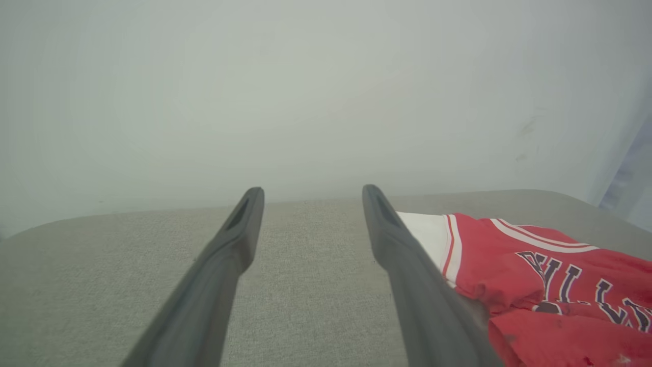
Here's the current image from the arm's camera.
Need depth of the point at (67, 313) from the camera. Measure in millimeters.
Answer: 223mm
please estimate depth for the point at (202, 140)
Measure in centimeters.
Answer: 53.9cm
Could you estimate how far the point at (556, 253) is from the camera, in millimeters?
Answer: 296mm
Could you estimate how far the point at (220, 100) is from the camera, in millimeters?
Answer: 515mm
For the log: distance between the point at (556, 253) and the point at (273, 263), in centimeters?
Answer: 34.6cm
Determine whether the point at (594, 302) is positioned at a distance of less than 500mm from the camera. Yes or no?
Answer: yes
